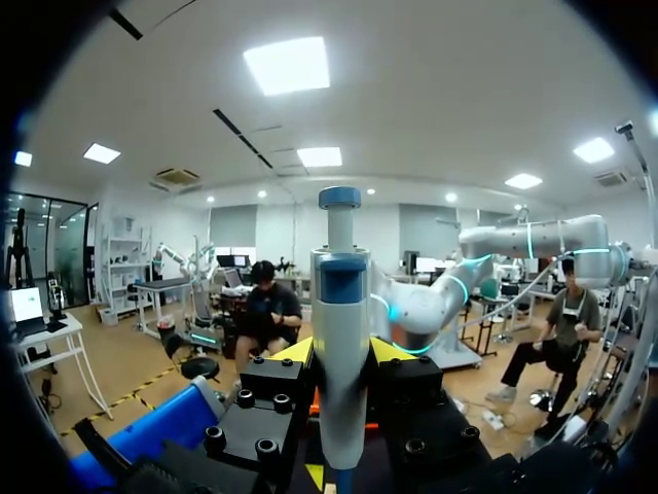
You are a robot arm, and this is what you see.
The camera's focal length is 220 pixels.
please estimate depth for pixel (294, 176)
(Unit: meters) about 3.73 m
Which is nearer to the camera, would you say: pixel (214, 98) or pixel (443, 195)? pixel (214, 98)
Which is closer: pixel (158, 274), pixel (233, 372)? pixel (233, 372)
